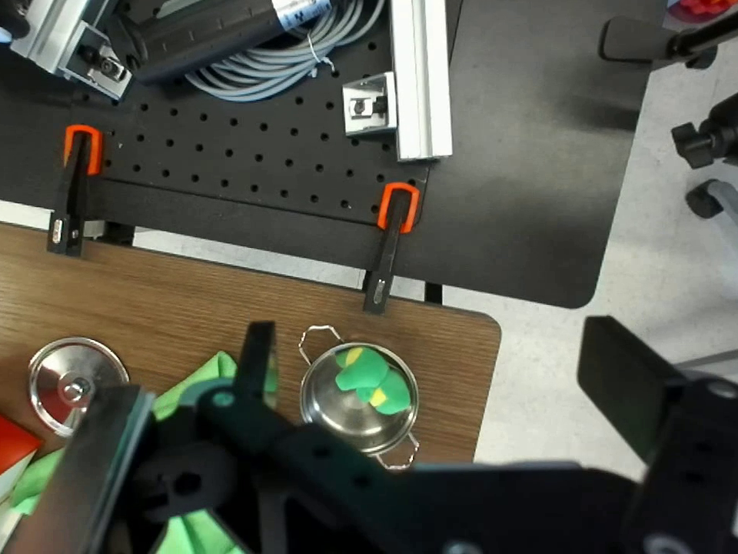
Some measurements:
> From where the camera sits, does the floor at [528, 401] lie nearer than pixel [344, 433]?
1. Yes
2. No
2
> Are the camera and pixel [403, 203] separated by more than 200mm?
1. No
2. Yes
2
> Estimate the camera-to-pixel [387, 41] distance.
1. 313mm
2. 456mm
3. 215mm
2
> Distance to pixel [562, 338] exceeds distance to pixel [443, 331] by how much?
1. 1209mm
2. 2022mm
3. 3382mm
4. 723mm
4
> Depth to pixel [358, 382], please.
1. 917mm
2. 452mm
2
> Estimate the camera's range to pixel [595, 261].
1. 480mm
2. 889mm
1
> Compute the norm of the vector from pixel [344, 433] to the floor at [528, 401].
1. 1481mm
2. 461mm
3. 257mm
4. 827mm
4
